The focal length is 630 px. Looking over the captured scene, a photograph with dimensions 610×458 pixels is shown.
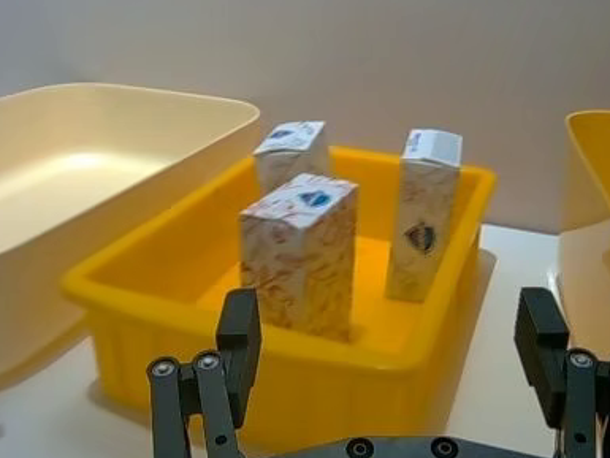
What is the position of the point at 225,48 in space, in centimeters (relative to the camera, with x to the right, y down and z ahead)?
(-7.2, -16.5, 56.4)

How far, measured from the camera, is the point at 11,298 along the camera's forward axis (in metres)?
0.332

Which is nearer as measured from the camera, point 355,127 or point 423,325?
point 423,325

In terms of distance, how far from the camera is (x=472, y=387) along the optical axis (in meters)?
0.344

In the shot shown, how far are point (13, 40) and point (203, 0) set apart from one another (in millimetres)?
247

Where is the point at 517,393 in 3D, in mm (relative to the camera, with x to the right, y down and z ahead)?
(116, 90, 339)

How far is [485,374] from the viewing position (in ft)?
1.158

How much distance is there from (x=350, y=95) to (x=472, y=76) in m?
0.107

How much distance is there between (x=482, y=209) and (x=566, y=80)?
150 mm

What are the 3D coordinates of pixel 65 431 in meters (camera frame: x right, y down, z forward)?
(-0.116, 0.099, 0.320)

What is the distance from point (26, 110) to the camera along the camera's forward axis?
606mm

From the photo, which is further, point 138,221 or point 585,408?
point 138,221

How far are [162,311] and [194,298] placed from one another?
0.126 m

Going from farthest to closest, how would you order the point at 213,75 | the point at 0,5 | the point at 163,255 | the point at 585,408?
the point at 0,5 > the point at 213,75 > the point at 163,255 > the point at 585,408

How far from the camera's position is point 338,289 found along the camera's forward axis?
34.1 cm

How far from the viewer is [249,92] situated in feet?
1.882

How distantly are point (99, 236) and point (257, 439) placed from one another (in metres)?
0.154

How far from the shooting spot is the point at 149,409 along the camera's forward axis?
328 millimetres

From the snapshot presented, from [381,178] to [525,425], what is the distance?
210 mm

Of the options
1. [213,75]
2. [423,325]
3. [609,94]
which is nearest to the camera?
[423,325]

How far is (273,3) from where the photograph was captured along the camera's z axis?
0.526m

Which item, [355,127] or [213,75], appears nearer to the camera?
[355,127]

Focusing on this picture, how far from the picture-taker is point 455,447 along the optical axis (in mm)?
121
